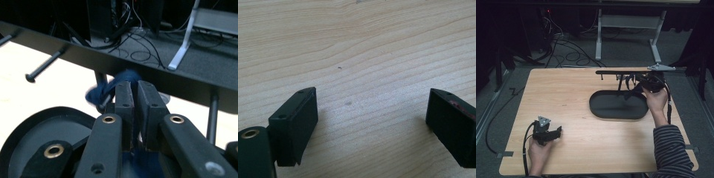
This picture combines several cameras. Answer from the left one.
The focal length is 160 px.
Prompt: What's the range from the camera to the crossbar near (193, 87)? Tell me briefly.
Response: It's 0.4 ft away.

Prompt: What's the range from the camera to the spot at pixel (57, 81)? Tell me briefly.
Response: It's 1.3 ft away.

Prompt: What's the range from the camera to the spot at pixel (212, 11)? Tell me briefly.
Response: It's 4.1 ft away.

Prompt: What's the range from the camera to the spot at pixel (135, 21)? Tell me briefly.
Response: It's 6.0 ft away.

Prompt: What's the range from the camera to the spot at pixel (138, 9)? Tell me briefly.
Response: It's 5.8 ft away.

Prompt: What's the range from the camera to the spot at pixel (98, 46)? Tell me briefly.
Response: It's 5.4 ft away.

